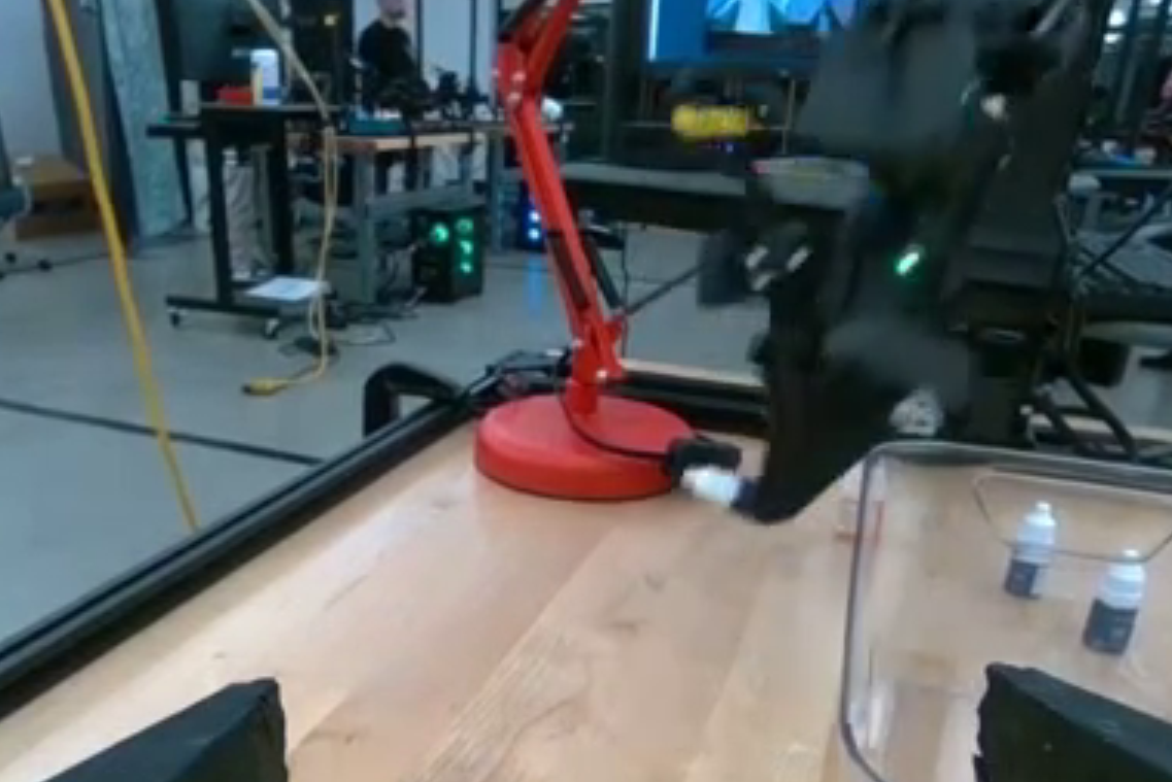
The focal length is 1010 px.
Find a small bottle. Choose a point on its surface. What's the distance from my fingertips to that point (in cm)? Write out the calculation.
Where the fingertips would meet: pixel (624, 698), depth ≈ 11.0 cm
Small bottle: pixel (1124, 588), depth ≈ 45.5 cm
Forward = object depth - fingertip depth = 45.5 - 11.0 = 34.5 cm
Right of the fingertips ≈ 26.1 cm
Down from the fingertips ≈ 1.1 cm
Straight-line distance = sqrt(forward^2 + right^2 + down^2) = sqrt(34.5^2 + 26.1^2 + 1.1^2) = 43.3 cm
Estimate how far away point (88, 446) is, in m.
2.963
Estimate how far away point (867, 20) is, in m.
0.398
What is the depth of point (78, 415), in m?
3.217
